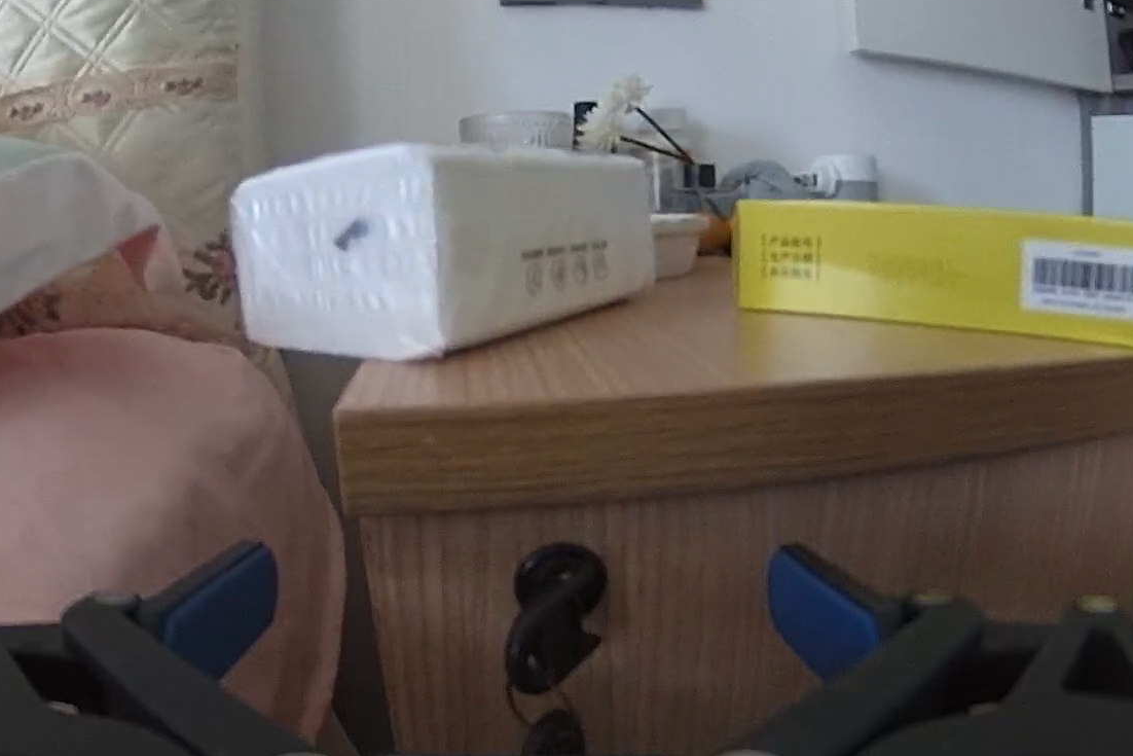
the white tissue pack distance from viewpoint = 198 millimeters
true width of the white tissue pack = 53 millimeters
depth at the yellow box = 190 millimeters
